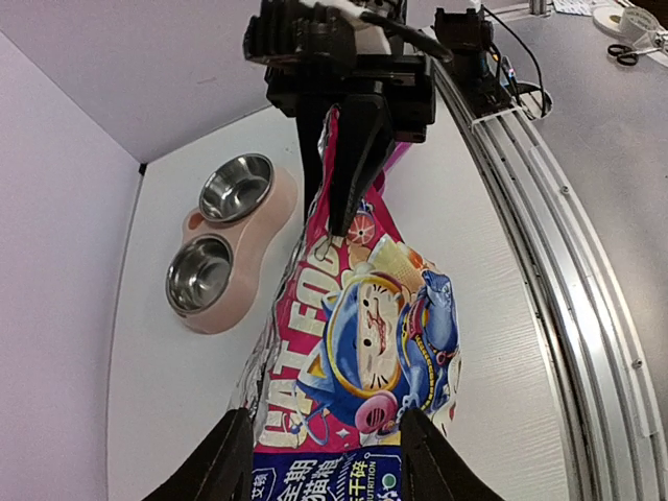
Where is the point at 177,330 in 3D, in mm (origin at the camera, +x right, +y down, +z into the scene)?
(-243, 142, 545)

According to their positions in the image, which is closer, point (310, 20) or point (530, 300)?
point (310, 20)

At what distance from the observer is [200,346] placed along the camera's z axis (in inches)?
20.29

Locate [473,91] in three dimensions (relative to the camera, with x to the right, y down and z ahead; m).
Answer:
(0.250, -0.257, 0.523)

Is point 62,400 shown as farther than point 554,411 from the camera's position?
Yes

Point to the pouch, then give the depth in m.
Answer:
(365,324), 0.221 m

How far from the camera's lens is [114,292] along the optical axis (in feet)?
2.170

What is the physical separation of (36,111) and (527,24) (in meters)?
1.059

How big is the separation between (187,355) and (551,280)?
52.8 cm

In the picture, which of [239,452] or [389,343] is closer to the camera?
[239,452]

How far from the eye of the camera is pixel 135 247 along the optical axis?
0.690m

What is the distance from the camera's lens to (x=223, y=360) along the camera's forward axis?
19.24 inches

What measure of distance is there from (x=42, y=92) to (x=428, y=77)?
2.661ft

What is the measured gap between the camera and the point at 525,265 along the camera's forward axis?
0.393 m

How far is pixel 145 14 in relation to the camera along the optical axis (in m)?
0.531

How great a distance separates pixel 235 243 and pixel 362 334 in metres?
0.339

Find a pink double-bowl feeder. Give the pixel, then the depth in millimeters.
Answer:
[262, 224], 537 millimeters

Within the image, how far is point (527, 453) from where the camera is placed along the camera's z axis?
0.974 feet

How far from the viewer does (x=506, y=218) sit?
42.9 centimetres
